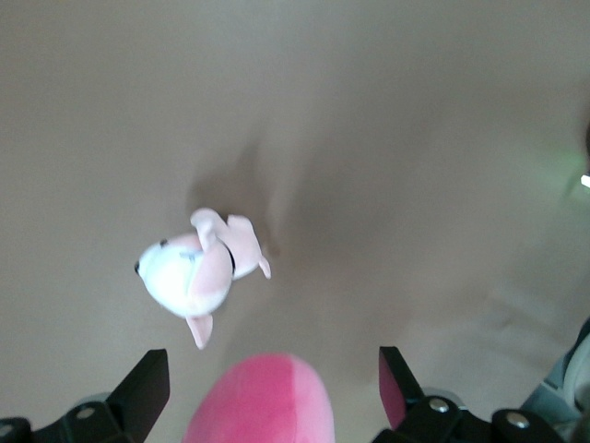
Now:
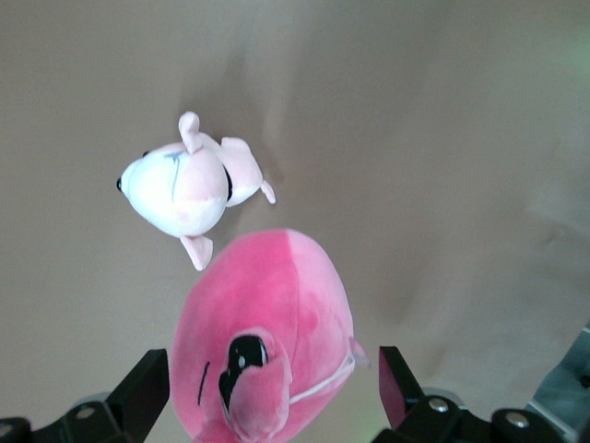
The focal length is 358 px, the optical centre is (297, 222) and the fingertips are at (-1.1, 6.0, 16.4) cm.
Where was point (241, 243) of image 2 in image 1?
[248, 364]
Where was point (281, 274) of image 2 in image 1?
[283, 419]
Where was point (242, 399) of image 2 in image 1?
out of view
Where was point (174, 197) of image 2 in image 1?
[188, 292]
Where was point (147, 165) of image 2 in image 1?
[165, 259]
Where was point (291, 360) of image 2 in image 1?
out of view
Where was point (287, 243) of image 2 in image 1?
[291, 383]
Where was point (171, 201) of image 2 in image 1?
[185, 295]
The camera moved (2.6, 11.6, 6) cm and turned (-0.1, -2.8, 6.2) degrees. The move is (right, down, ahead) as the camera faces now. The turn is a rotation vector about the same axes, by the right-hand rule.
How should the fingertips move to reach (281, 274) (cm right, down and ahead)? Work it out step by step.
Same point in image 1: (283, 419)
Lens distortion: small
With the camera's turn undone = (283, 419) rotated by (0.1, 2.8, -6.2) degrees = (322, 418)
Disparity in y = 418 - 274 = 144 px
Pixels from centre = 418 - 222 = 196 px
Depth = (focal length · move down - pixels from centre · move ahead) / disparity = (358 · 11.6 - 196 · 6) / 144 = (4152.8 - 1176) / 144 = 2976.8 / 144 = 20.7 cm
Right of the camera = (x - centre x) · depth / focal length = (281 - 297) · 20.7 / 358 = -0.9 cm
Down from the camera = (y - centre y) · depth / focal length = (274 - 222) · 20.7 / 358 = 3.0 cm
Offset = (right, down, depth) - fingertips = (-0.9, 3.0, 20.7) - (-1.1, 6.0, 16.4) = (0.2, -3.0, 4.3) cm
Is that point where the fingertips would close? no
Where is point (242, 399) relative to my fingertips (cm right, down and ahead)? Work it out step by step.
Same point in image 1: out of view, so can't triangulate
Estimated depth ≈ 16.1 cm
Right of the camera = (x - centre x) · depth / focal length = (242 - 297) · 16.1 / 358 = -2.5 cm
Down from the camera = (y - centre y) · depth / focal length = (399 - 222) · 16.1 / 358 = 8.0 cm
Offset = (right, down, depth) - fingertips = (-2.5, 8.0, 16.1) - (-1.1, 6.0, 16.4) = (-1.4, 2.0, -0.3) cm
Is that point where the fingertips would close? no
